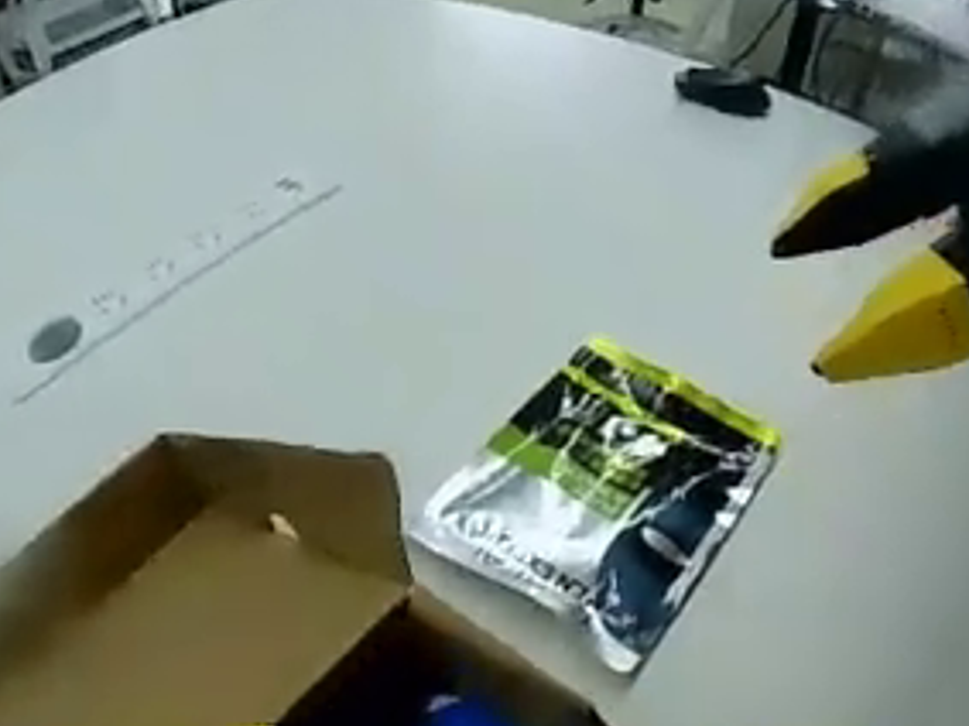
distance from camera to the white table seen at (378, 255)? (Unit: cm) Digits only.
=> 45.4
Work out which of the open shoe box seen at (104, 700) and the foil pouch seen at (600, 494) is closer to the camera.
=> open shoe box
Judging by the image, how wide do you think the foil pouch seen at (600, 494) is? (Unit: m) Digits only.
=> 0.120
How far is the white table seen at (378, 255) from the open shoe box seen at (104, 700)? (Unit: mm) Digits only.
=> 322
